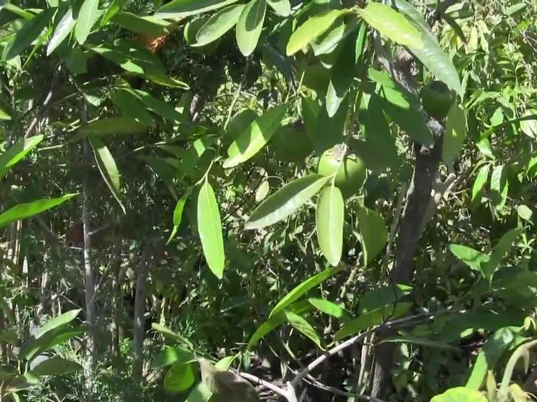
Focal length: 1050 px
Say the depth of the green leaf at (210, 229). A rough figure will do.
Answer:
Around 163 cm.
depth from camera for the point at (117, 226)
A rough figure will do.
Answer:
Around 196 cm.
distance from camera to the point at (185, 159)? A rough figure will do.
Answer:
Around 179 cm.
